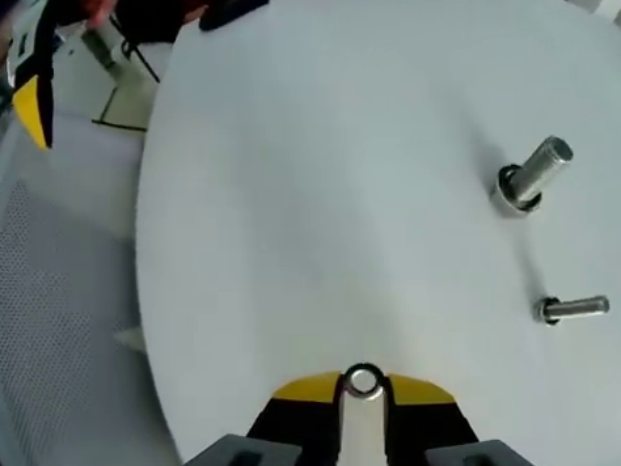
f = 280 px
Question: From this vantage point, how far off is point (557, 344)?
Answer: 11.4 cm

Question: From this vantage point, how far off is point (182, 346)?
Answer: 16.5 cm

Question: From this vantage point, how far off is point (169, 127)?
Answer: 23.8 cm

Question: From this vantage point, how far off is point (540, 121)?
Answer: 16.6 cm

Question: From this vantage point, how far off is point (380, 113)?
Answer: 19.1 cm

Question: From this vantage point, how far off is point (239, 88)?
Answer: 23.3 cm

